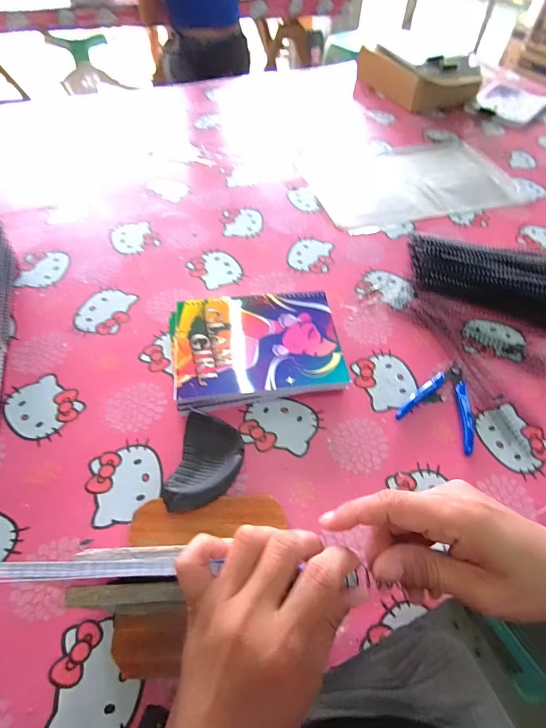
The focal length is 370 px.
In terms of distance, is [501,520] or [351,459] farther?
[351,459]

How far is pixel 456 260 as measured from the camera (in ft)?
1.805

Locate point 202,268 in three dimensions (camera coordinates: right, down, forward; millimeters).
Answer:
(-108, -146, 571)

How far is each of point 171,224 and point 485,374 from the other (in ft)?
1.734

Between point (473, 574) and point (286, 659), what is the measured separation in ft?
0.332

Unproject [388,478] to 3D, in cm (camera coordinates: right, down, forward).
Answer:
(12.2, 12.2, 39.5)

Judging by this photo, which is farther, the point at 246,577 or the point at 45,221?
the point at 45,221

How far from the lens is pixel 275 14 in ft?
5.449

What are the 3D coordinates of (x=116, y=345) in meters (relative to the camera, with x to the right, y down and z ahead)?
(-0.204, -0.024, 0.486)

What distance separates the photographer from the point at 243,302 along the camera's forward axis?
486 mm

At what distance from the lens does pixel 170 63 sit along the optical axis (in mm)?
1461

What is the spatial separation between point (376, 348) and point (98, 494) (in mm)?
367

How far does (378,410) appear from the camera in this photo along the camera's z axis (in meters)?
0.441

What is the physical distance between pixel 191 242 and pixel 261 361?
0.923ft

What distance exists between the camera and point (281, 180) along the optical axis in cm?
72.9

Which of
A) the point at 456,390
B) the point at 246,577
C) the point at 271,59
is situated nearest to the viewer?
the point at 246,577

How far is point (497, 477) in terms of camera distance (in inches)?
15.75

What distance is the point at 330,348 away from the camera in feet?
1.482

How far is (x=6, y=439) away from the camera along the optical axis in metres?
0.407

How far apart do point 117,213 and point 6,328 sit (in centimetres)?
28.0

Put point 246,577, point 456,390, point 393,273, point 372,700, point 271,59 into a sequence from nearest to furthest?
point 246,577 < point 372,700 < point 456,390 < point 393,273 < point 271,59

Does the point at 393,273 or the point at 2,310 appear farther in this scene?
the point at 393,273

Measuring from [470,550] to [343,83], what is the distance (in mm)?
1273
